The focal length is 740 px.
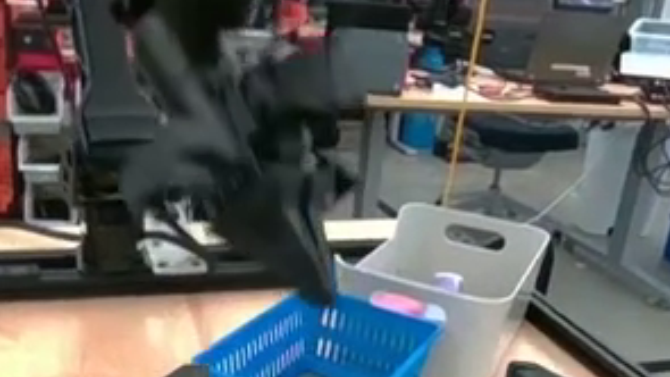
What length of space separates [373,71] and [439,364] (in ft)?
6.228

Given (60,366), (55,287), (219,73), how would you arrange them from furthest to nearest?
(55,287), (60,366), (219,73)

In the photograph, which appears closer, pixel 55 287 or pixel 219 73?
pixel 219 73

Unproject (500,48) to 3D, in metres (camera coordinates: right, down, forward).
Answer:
(0.654, -0.548, 3.050)

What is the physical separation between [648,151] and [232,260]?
8.800ft

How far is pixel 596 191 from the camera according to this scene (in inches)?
130.84

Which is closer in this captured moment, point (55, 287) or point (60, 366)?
point (60, 366)

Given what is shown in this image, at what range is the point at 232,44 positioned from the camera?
422mm

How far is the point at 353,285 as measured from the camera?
55.1 cm

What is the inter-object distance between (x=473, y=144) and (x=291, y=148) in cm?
282.2

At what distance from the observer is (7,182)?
2.526 m

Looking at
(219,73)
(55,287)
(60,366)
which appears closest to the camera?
(219,73)

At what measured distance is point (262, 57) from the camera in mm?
424

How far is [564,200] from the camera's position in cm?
349.1

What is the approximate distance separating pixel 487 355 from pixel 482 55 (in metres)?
2.649

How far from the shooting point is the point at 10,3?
7.822ft

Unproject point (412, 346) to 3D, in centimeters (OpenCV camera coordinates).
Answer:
(5.5, 11.4, 52.2)

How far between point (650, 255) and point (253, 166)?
3419 mm

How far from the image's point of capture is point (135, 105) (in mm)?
597

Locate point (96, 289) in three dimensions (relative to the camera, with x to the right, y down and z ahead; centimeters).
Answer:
(-20.9, 8.8, 62.2)

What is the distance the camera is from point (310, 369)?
21.48 inches

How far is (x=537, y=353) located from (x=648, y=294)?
8.639ft
